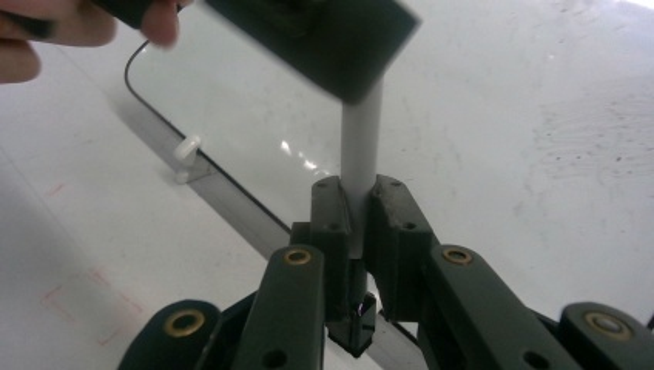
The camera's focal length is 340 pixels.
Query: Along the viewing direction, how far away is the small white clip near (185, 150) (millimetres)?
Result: 244 mm.
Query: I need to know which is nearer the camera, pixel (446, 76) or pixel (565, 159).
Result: Pixel (565, 159).
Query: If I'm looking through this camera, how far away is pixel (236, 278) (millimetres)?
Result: 216 mm.
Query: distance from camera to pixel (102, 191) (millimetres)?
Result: 235 mm.
